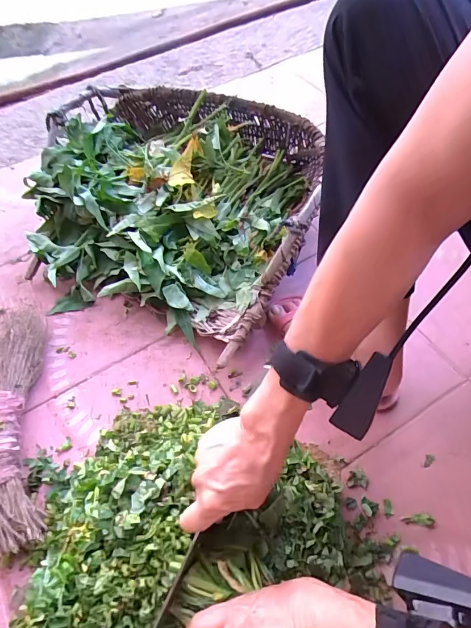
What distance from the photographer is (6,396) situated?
0.529 meters

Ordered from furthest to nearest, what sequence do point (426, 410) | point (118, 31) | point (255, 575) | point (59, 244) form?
point (118, 31) > point (59, 244) > point (426, 410) > point (255, 575)

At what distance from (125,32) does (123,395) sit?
4.727 ft

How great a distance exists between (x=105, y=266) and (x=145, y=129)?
0.312 m

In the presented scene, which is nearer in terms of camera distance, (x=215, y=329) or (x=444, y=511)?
(x=444, y=511)

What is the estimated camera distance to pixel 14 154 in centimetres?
93.4

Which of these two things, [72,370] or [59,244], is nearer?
[72,370]

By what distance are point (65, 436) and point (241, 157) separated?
20.35 inches

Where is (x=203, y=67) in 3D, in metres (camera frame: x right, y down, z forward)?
(-0.093, -0.710, 1.119)

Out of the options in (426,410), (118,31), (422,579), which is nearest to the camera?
(422,579)

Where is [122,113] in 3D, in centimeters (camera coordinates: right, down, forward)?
(-21.2, -37.5, 72.7)

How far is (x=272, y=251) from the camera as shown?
2.041ft

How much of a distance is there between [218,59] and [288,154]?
630mm

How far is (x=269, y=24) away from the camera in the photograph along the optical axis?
1.369m

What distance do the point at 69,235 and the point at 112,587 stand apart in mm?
521

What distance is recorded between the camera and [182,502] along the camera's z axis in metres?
0.388

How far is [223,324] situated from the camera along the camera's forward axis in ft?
1.877

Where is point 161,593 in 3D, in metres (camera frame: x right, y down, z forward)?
(-0.067, 0.253, 0.352)

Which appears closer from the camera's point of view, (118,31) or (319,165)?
(319,165)

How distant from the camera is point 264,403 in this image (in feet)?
1.054

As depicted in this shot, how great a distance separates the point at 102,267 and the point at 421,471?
1.819 ft

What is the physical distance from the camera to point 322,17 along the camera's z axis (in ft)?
4.653

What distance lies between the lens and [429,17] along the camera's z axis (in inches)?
11.65
